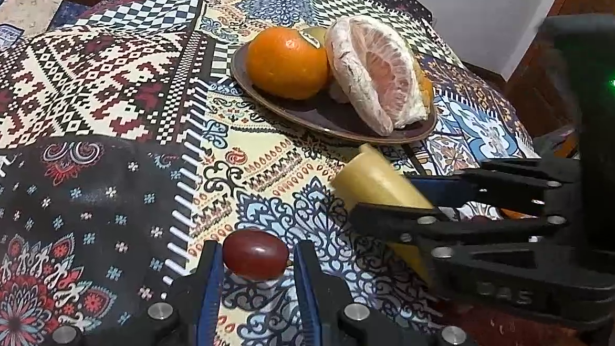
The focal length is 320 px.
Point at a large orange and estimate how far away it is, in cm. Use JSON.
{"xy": [284, 61], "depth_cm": 22.2}
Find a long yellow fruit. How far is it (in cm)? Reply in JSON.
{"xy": [369, 177], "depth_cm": 16.6}
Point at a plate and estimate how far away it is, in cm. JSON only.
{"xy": [319, 113], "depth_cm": 25.6}
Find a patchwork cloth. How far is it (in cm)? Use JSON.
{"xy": [101, 146], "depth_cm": 18.2}
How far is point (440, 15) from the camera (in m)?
1.491
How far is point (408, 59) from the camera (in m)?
0.237
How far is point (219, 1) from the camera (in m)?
0.412
